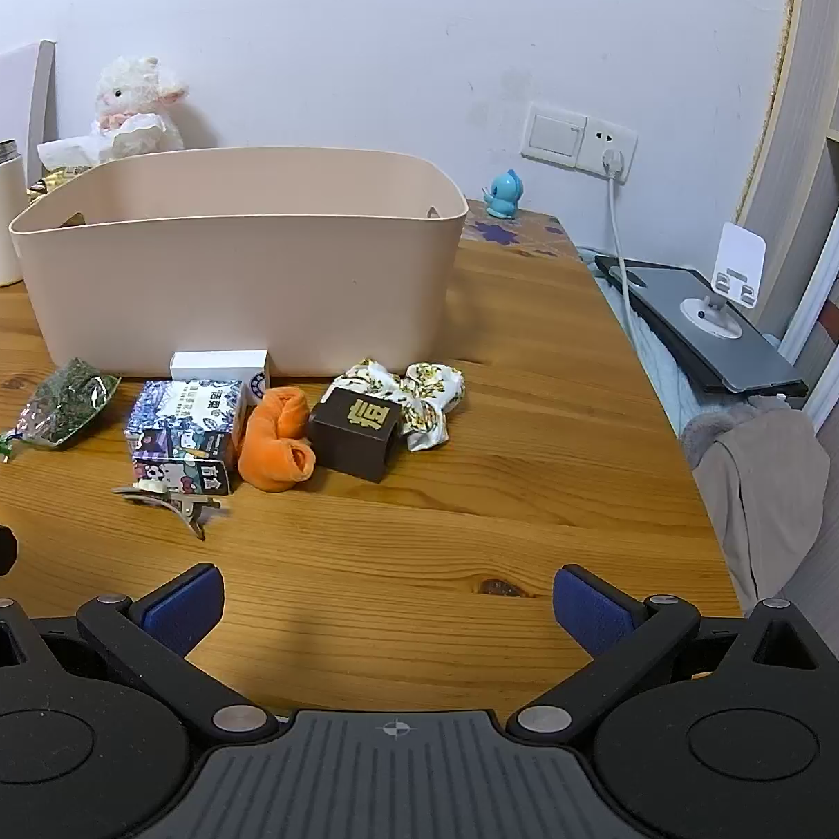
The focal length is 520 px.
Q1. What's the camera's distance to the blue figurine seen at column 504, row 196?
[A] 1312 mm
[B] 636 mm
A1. B

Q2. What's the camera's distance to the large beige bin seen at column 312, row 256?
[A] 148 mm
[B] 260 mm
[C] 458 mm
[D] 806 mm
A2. B

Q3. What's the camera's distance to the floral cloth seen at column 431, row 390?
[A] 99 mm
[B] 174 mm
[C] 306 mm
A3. C

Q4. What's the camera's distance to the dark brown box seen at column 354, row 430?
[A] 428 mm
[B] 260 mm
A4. B

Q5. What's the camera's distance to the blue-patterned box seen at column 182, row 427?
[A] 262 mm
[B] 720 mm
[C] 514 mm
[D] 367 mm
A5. A

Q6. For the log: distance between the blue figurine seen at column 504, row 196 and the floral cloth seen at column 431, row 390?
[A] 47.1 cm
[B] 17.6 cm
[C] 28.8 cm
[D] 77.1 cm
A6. A

